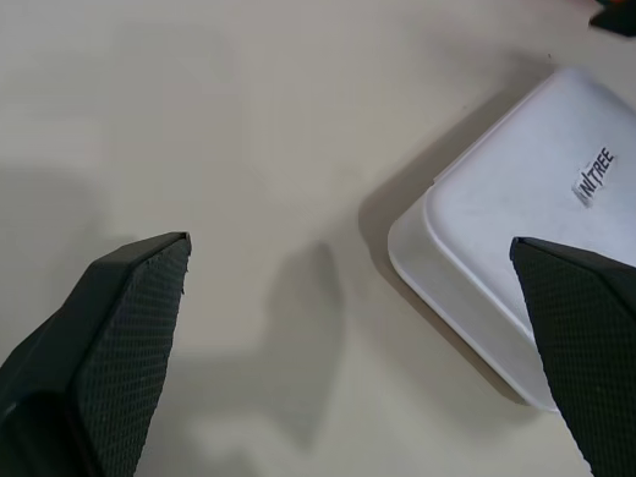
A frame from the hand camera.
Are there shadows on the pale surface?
Yes, there are.

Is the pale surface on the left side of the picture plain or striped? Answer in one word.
Plain

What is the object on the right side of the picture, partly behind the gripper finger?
A white box with rounded corners

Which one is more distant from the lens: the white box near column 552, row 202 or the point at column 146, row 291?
The white box near column 552, row 202.

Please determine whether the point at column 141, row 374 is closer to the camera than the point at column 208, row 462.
Yes.

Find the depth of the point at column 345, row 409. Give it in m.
0.144 m.

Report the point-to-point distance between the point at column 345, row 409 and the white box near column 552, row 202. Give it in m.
0.103 m.

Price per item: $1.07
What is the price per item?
The price per item is $1.07.

